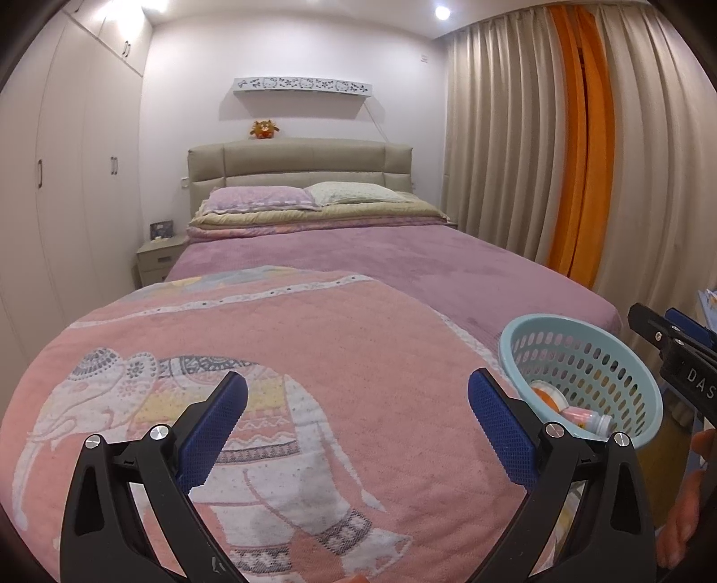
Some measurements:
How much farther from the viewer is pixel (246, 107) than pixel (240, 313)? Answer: 1.38 metres
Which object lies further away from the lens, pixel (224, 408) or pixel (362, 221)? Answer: Pixel (362, 221)
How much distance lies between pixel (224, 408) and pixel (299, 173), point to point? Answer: 2.13 metres
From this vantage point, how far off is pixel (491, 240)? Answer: 2.10 metres
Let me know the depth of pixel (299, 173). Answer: 1.93 metres
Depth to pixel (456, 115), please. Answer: 2.11 metres
